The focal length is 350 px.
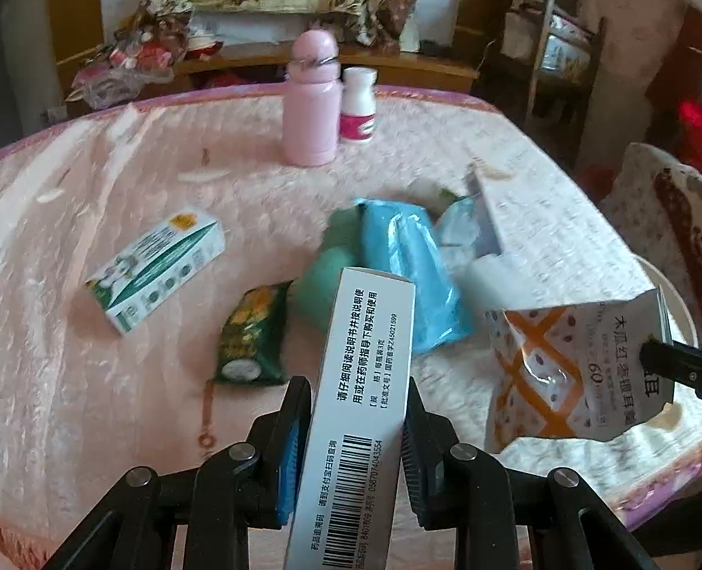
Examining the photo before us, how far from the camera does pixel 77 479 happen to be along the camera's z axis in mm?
149

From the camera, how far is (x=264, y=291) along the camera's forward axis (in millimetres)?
244

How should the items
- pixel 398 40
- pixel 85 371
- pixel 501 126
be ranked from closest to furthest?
pixel 85 371 < pixel 501 126 < pixel 398 40

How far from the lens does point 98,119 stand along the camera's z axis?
0.568 metres

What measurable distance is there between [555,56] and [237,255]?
62.90 inches

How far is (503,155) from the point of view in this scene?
51.0cm

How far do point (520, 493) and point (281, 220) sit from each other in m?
0.313

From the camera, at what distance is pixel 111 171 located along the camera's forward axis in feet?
1.264

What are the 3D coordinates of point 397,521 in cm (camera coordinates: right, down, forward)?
(2.7, 13.4, 16.3)

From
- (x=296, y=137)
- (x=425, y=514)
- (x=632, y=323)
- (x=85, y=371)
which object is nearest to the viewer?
(x=425, y=514)

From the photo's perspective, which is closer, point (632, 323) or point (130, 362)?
point (632, 323)

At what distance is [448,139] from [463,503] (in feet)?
1.825

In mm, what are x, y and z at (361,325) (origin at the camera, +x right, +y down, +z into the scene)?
(3, 12, 105)

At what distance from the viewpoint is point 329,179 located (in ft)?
1.285

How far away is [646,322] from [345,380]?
18.1cm

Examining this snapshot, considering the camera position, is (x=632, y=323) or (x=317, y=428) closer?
(x=317, y=428)

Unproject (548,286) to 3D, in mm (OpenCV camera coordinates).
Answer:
(195, -1, 305)

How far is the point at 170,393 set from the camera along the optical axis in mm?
205

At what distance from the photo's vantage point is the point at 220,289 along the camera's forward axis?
0.270 m

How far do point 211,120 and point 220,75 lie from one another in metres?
0.981

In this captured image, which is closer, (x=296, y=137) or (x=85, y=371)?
(x=85, y=371)

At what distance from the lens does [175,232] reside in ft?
0.842

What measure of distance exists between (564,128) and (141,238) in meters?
1.678
